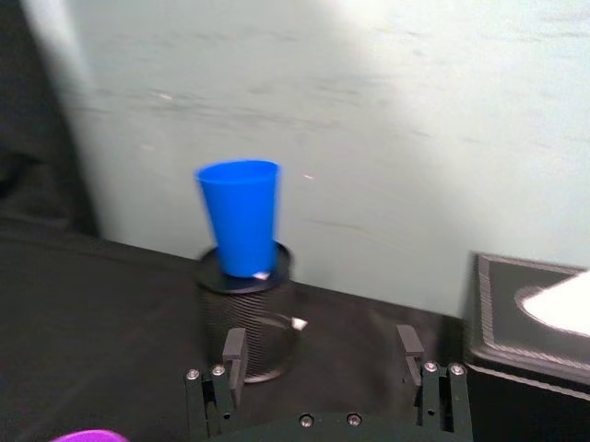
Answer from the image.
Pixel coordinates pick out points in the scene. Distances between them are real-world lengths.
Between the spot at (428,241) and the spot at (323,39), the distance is 15.0 inches.
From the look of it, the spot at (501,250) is 23.1 inches from the camera.
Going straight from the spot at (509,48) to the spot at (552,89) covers 3.1 inches.
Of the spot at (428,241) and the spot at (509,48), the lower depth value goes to the spot at (509,48).
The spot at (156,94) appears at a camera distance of 30.2 inches.
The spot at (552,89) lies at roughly 18.7 inches from the camera.
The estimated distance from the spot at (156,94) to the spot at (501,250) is 28.7 inches.
